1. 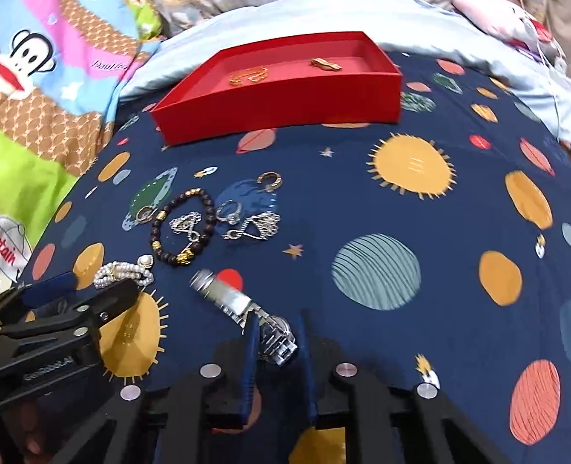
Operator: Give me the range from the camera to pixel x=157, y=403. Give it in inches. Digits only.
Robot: 2.4
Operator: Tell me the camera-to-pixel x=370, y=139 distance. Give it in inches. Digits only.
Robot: 8.1
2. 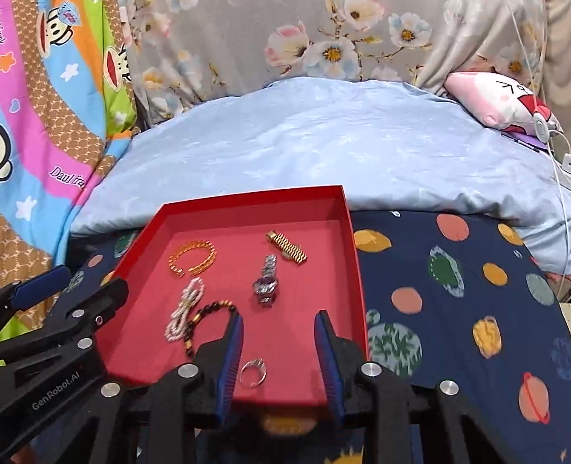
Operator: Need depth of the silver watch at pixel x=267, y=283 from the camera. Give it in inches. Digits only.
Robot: 9.4
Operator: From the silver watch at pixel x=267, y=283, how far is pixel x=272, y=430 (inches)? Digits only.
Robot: 5.2
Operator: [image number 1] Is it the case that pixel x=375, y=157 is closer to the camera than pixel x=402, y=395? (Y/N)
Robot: N
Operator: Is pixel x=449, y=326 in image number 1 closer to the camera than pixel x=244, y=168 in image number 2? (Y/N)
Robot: Y
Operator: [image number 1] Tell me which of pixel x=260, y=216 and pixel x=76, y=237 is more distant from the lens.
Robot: pixel x=76, y=237
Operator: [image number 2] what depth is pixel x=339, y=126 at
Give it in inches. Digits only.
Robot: 22.2
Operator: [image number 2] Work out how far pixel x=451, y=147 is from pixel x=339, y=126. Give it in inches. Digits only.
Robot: 10.0
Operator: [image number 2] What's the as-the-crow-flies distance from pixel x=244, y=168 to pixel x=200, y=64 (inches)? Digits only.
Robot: 31.4
